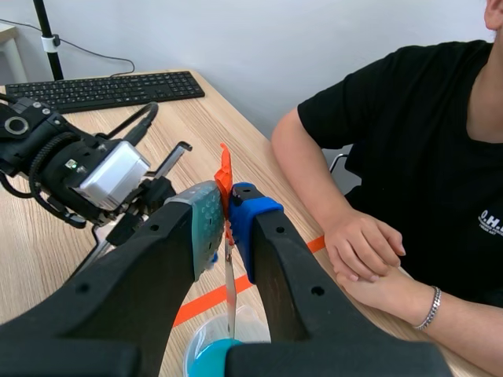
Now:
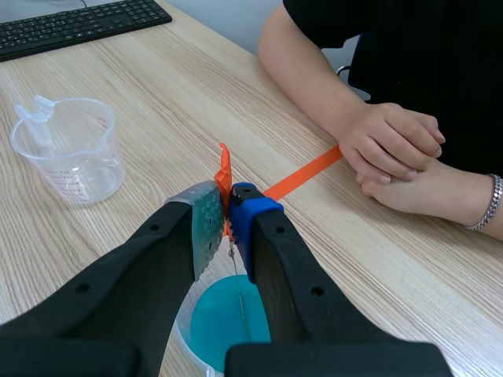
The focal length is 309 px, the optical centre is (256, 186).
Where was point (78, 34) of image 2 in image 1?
[127, 99]
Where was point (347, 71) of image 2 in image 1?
[344, 158]
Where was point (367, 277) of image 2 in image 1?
hidden
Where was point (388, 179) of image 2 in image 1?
[356, 278]
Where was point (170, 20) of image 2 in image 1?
[203, 95]
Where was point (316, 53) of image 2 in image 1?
[317, 156]
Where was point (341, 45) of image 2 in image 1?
[339, 148]
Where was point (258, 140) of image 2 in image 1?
hidden
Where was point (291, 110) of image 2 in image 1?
[291, 197]
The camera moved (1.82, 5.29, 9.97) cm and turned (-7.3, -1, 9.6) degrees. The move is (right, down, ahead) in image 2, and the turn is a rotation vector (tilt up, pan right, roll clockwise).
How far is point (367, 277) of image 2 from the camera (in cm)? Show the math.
In image 1: hidden, so can't triangulate
Depth ≈ 30.2 cm
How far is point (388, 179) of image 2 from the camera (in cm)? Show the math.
In image 1: (356, 278)
Lens distortion: small
With the camera's turn undone = (356, 278) rotated by (7.3, 1, -9.6) degrees = (370, 219)
Disparity in y = 219 - 179 = 40 px
Pixels from centre = 219 - 186 = 33 px
Depth = (focal length · move down - pixels from centre · move ahead) / disparity = (309 · 5.29 - 33 · 9.97) / 40 = (1634.61 - 329.01) / 40 = 1305.6 / 40 = 32.6 cm
